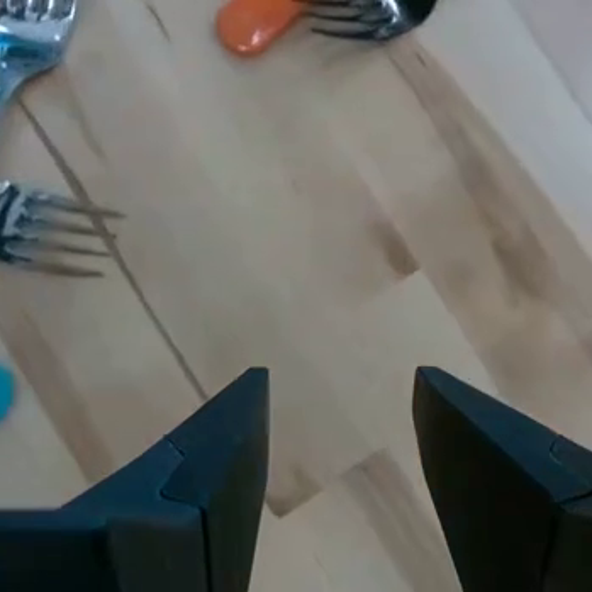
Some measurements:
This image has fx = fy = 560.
Should a person facing the camera turn left to look at the slim fork located at [24, 214]?
A) yes
B) no
B
Pulling the slim fork located at [24, 214] toward the side edge of the photo it's closest to: right or left?
A) right
B) left
B
Were the orange-handled fork located at [31, 27] moved across to the gripper's other side, would it appear left of the gripper in the image?
A) yes
B) no
B
The orange-handled fork located at [31, 27] would linger in the frame longest under a pan in which direction, left or right?
A) left
B) right
A
